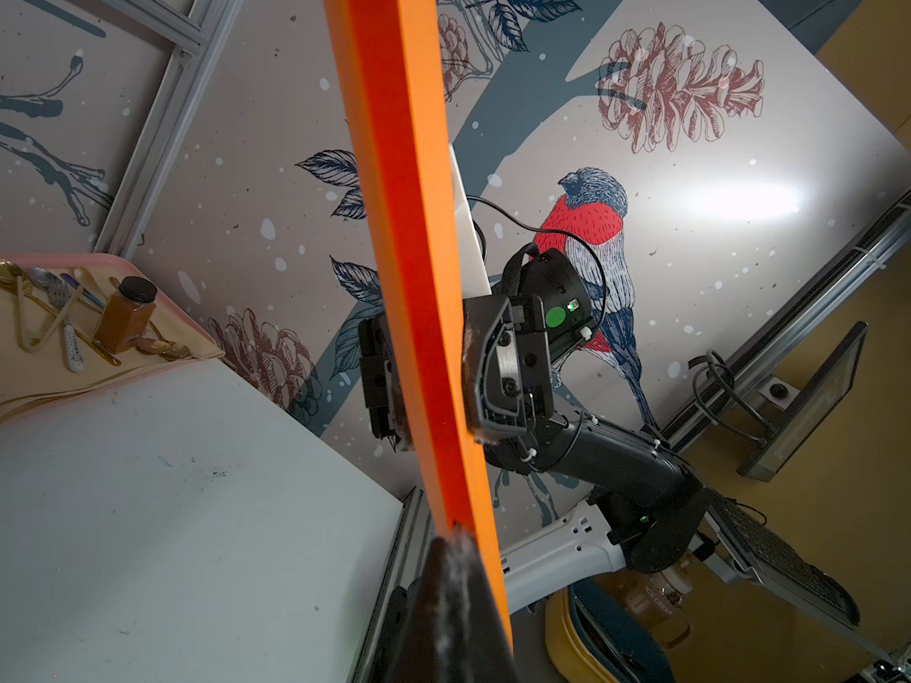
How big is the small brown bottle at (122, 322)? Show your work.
Actual size ≈ 11.7 cm
Opposite edges: (109, 352), (143, 278)
Size in the image = √((143 - 109)² + (352 - 278)²) = 81 px
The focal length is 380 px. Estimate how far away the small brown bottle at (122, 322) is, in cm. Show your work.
Depth = focal length × actual size / size in the image = 380 × 11.7 / 81 = 54.9 cm
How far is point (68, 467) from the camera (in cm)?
43.5
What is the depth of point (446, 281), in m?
0.105
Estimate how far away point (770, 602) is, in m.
0.798
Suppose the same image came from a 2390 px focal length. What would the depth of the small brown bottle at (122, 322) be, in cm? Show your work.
Depth = focal length × actual size / size in the image = 2390 × 11.7 / 81 = 345.2 cm
